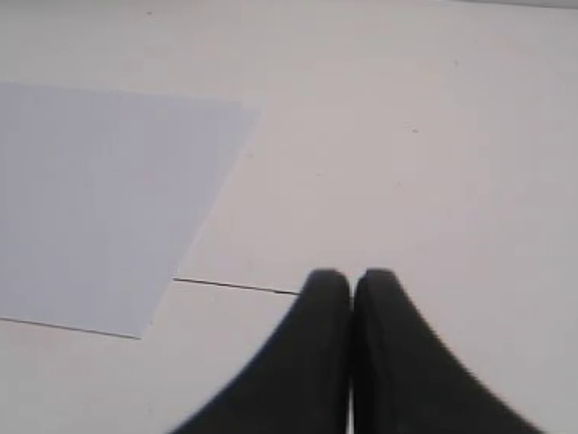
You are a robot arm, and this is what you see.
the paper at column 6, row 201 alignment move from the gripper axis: 183 millimetres left, 102 millimetres down
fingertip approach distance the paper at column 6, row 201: 290 millimetres
